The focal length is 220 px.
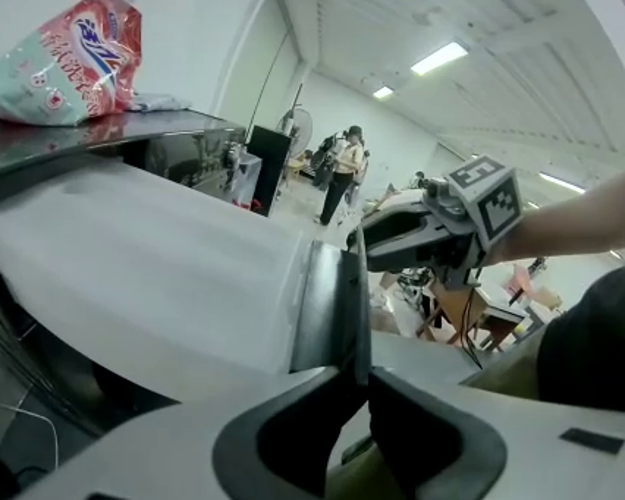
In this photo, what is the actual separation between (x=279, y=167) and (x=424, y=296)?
2161 mm

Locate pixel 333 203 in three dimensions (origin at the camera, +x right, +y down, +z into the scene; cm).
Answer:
(31.9, -72.9, 337.8)

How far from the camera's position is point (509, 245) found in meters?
0.221

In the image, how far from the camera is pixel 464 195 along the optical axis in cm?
18.5

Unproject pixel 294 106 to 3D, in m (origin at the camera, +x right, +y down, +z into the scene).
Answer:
(-0.291, -1.918, 2.719)

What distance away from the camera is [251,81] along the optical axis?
8.464 feet

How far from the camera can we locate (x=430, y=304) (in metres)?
2.233

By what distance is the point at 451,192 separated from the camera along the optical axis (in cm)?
21.9

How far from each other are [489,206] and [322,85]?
5.724 m

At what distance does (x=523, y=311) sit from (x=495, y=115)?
10.925 feet

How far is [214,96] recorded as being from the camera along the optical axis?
1.650m

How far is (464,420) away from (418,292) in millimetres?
2738

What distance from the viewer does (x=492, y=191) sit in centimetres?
16.8

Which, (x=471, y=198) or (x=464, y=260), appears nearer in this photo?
(x=471, y=198)

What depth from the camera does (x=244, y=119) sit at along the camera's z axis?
9.777ft

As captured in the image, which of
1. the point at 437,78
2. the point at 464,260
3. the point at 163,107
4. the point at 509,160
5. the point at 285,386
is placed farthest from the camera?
the point at 509,160

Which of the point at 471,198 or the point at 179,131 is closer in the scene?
the point at 471,198

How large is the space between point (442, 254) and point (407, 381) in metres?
0.179

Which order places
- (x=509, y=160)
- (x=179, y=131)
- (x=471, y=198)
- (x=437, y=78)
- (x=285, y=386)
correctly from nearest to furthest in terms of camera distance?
(x=285, y=386) < (x=471, y=198) < (x=179, y=131) < (x=437, y=78) < (x=509, y=160)

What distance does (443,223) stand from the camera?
0.694ft

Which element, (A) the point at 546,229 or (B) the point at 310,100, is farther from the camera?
(B) the point at 310,100

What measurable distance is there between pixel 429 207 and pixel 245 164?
5.371 ft

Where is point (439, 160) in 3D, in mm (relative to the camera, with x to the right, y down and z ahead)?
(3130, -2328, 4828)
